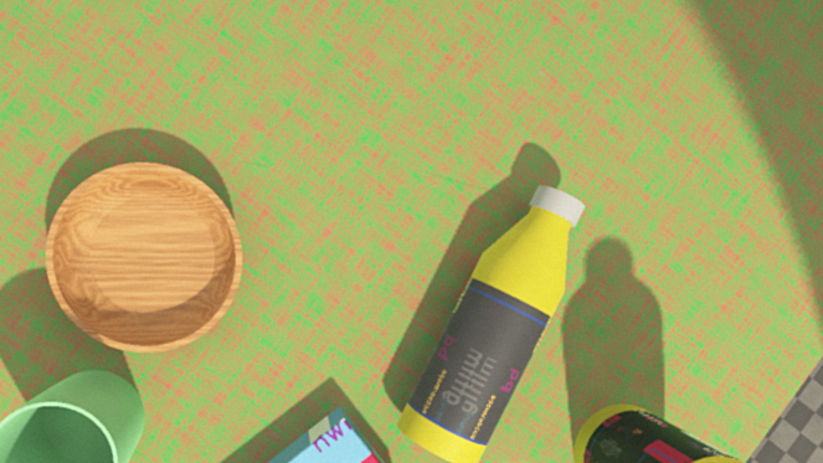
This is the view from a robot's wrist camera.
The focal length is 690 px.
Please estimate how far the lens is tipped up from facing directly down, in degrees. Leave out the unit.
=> 11
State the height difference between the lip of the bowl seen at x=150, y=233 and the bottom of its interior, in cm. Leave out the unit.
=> 2
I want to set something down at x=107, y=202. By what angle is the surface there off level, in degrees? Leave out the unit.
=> 39
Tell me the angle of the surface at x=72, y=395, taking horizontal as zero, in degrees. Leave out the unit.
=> 89
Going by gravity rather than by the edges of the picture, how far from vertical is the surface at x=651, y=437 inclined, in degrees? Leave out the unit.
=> 0
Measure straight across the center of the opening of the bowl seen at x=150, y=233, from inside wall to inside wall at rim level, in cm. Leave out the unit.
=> 10
